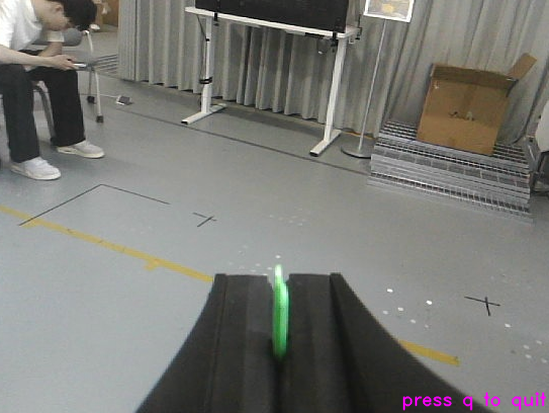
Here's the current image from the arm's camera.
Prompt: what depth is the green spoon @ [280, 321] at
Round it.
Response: 0.1 m

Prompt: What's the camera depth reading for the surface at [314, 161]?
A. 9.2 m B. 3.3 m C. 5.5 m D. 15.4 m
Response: B

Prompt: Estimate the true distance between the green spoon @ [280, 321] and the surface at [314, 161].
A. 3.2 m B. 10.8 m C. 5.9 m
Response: A

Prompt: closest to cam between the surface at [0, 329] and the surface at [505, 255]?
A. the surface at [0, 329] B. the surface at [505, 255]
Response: A

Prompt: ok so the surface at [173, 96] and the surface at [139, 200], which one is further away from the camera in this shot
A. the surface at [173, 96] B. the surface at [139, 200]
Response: A

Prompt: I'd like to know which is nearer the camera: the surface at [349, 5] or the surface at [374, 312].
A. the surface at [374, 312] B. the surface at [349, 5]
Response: A

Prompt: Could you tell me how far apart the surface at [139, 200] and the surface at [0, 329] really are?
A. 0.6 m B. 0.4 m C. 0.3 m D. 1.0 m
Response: D

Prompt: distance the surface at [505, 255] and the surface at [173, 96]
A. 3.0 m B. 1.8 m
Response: A

